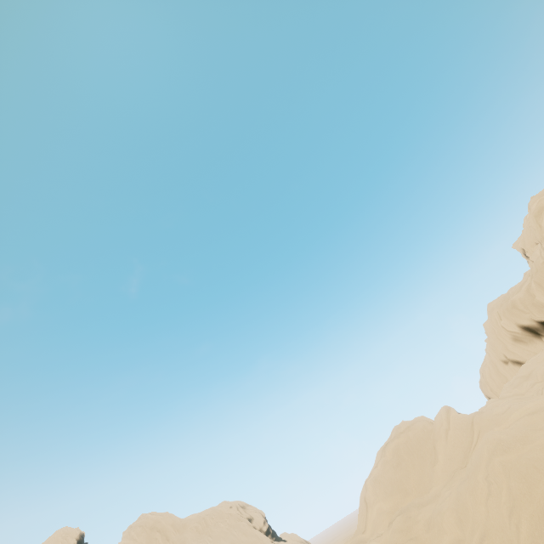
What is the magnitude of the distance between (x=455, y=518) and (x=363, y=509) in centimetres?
775

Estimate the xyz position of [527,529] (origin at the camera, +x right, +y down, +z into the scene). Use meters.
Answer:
(9.30, 9.36, 9.91)

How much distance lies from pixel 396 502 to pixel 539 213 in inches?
952

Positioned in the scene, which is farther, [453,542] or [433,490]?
[433,490]

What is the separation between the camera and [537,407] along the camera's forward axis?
13.1 metres

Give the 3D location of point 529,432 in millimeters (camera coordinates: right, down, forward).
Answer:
(11285, 7009, 11898)

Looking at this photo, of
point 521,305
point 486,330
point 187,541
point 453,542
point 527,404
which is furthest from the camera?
point 187,541

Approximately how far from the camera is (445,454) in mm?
15883

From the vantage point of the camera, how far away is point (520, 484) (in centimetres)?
1066

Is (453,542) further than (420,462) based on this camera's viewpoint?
No

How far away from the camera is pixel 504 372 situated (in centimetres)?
2830

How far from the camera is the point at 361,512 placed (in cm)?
1858

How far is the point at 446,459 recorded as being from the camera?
15.7m

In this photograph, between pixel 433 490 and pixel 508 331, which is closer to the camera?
pixel 433 490

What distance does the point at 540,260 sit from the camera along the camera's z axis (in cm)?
2473

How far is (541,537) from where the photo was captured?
9500mm

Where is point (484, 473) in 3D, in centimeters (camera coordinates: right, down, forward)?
(942, 894, 1204)

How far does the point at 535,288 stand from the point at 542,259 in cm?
292

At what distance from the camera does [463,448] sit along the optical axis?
15250 mm

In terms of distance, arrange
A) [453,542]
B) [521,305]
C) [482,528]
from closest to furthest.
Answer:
[482,528], [453,542], [521,305]

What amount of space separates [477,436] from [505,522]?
466 centimetres

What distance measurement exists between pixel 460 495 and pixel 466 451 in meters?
2.98

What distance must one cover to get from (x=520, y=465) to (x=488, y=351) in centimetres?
2315
